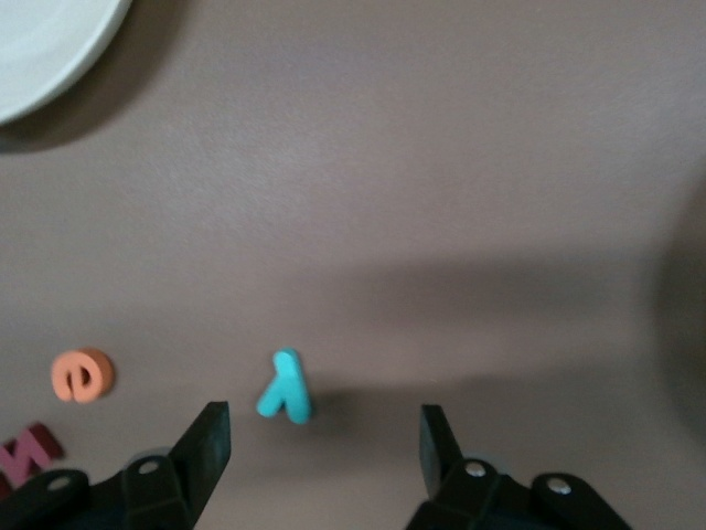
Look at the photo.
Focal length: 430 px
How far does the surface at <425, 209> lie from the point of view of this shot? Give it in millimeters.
It's 192 millimeters away.
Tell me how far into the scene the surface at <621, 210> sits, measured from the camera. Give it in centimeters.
Estimated at 18.6 centimeters.
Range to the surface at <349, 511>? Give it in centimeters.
That's 20.9 centimeters.
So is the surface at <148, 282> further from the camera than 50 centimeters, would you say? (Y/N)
N
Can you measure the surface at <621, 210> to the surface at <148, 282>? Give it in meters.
Roughly 0.220 meters in a straight line.
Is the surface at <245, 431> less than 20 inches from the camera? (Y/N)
Y
